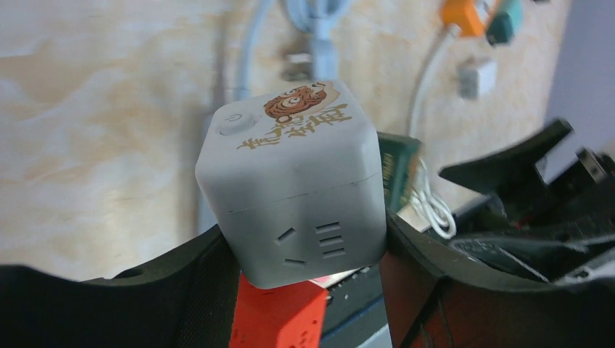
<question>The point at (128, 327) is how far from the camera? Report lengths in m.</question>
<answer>Roughly 0.054 m.</answer>
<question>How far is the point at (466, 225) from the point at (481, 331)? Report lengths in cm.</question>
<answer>I get 51.3 cm.</answer>
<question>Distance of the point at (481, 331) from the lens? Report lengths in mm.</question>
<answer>The camera is 61 mm from the point at (481, 331).</answer>
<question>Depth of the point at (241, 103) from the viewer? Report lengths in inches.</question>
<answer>Depth: 5.0 in.</answer>
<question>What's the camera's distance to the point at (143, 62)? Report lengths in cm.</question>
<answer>The camera is 18.7 cm from the point at (143, 62).</answer>
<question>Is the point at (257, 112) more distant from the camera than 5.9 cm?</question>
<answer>yes</answer>
